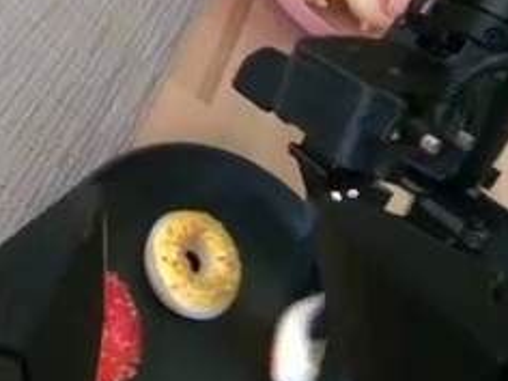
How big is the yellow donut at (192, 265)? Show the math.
Real span ≈ 5.2 cm
Opposite edges: (192, 212), (192, 317)
Span in the image = 317 − 212 = 105 px
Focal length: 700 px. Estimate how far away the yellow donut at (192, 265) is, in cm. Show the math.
Distance from the camera = focal length × real span ÷ span in the image = 700 × 5.2 ÷ 105 = 34.7 cm
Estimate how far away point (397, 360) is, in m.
0.08
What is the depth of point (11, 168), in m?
0.34
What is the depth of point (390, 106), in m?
0.26
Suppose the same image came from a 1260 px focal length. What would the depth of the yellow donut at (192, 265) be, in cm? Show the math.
Distance from the camera = focal length × real span ÷ span in the image = 1260 × 5.2 ÷ 105 = 62.4 cm
